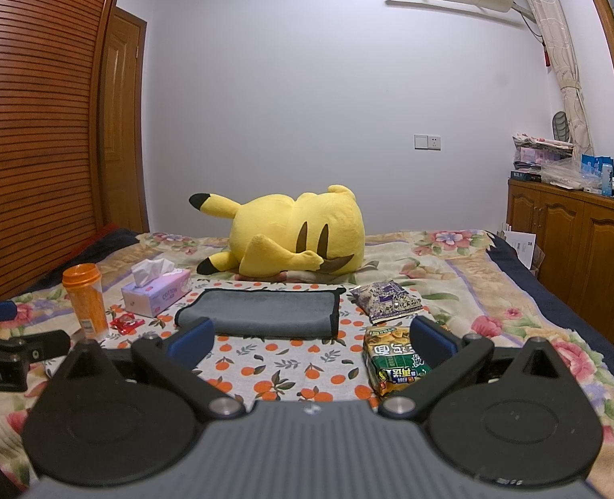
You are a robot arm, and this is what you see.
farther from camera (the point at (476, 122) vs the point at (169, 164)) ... The point at (169, 164).
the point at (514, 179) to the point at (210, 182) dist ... 2.04 meters.
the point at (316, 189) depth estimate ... 1.84 meters.
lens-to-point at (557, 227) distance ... 1.10 meters.
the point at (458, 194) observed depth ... 1.71 meters.
